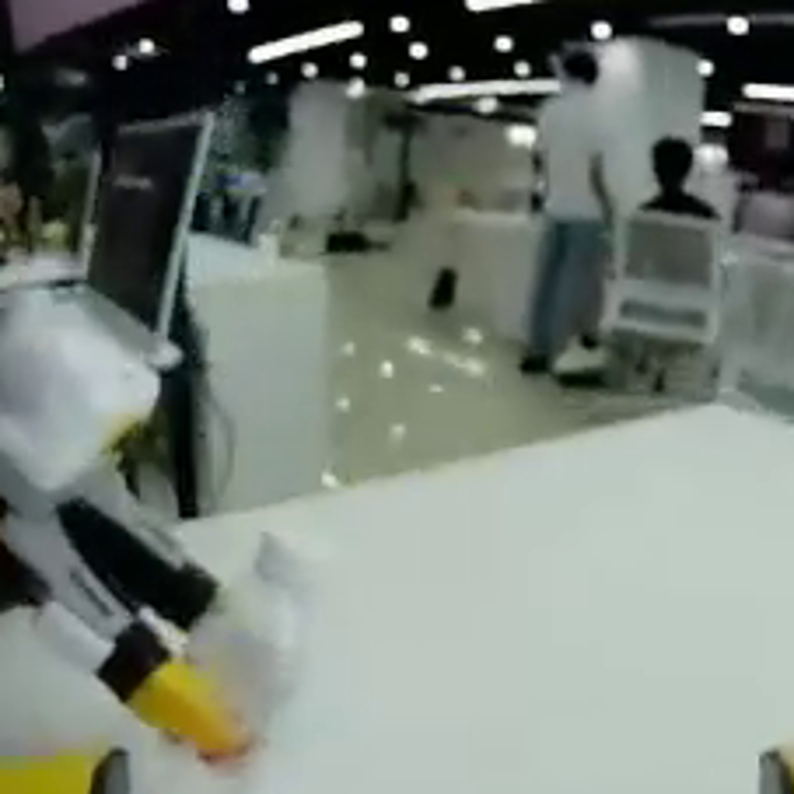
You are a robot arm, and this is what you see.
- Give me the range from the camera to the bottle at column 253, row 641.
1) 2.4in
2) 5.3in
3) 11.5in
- 3) 11.5in
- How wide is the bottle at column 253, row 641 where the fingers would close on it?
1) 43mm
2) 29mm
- 1) 43mm
